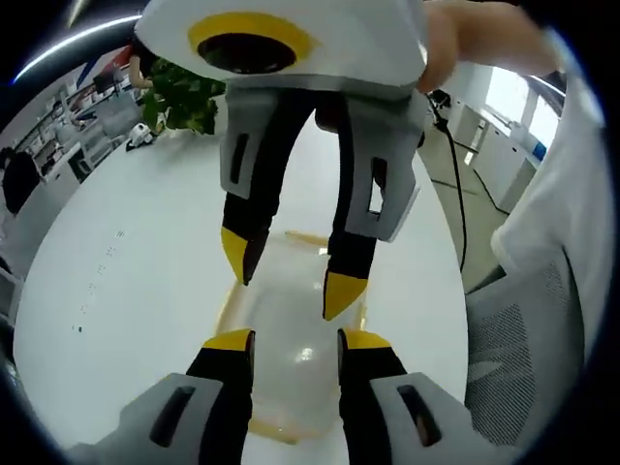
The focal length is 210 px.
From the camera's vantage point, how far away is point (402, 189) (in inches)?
3.01

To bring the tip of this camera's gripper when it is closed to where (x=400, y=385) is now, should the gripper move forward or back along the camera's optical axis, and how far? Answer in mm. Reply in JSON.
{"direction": "back", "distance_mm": 74}

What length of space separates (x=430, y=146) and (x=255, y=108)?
9.568 ft

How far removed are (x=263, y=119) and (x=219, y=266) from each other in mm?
219

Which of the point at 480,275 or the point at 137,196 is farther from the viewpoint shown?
the point at 480,275

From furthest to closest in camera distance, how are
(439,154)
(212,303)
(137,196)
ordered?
(439,154), (137,196), (212,303)

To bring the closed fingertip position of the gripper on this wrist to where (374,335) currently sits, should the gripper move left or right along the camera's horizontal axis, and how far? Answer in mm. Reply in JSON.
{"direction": "right", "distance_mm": 38}

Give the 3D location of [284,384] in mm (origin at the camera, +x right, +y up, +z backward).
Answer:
(-22, -154, -170)

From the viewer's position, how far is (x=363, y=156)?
0.249ft

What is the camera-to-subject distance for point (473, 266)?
45.20 inches

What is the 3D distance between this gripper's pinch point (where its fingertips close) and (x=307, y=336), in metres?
0.100

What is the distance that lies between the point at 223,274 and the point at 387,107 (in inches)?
9.93

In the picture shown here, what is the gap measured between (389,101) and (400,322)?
23.1 cm

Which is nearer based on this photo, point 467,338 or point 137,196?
point 467,338

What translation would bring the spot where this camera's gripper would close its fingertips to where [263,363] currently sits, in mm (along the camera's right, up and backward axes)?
(-43, -86, -59)

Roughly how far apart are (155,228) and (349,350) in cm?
36.6

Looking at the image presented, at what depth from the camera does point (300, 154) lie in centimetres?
42.6

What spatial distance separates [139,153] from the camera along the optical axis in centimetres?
50.7

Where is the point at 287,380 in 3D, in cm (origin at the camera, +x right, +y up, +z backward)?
(-1.9, -15.0, -17.3)

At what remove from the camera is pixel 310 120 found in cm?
55.5

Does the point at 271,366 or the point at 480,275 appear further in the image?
the point at 480,275

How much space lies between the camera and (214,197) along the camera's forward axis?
0.341 metres

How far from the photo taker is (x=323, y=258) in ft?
0.875

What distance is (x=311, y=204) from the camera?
32.9 cm

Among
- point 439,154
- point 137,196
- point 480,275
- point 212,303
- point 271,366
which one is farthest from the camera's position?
point 439,154

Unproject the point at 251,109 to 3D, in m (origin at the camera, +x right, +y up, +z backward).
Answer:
(-0.026, 0.060, -0.084)

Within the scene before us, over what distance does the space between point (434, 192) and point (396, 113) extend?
1.263ft
